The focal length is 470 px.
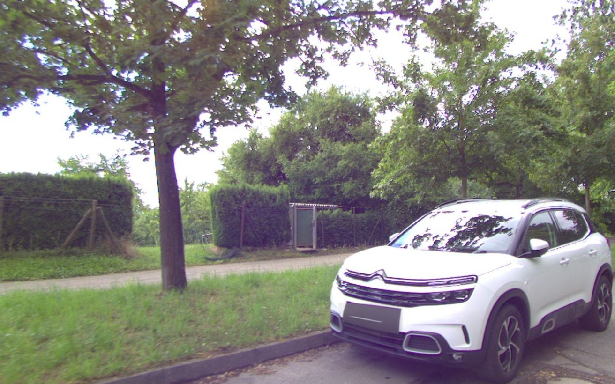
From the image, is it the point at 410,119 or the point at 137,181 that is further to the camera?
the point at 137,181

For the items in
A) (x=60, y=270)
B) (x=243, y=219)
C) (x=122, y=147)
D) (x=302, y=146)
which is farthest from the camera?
(x=302, y=146)

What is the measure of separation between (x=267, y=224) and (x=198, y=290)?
1056 centimetres

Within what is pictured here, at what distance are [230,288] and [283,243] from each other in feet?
36.1

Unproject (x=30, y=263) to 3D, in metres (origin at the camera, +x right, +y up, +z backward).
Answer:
(-6.99, -1.75, -11.44)

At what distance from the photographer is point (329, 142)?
914 inches

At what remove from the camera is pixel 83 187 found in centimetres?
1348

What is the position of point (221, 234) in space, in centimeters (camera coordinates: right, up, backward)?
(-302, -144, -1607)

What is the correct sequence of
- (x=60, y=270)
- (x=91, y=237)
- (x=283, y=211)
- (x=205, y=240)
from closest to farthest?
(x=60, y=270) → (x=91, y=237) → (x=205, y=240) → (x=283, y=211)

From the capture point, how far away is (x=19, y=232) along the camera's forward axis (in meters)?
12.3

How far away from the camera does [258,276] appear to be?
7815 millimetres

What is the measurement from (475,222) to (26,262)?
1080 cm

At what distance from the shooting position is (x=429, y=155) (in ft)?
41.4

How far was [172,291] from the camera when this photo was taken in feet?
21.5

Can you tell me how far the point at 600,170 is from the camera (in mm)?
16031

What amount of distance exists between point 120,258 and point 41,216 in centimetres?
237

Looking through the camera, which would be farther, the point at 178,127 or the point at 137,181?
the point at 137,181

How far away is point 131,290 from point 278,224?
11.2 metres

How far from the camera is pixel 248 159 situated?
1017 inches

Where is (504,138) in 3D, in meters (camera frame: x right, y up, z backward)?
(4.70, 1.21, -11.36)

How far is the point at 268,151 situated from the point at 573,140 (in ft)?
50.3

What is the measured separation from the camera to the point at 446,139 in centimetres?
1195

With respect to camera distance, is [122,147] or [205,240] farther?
[205,240]
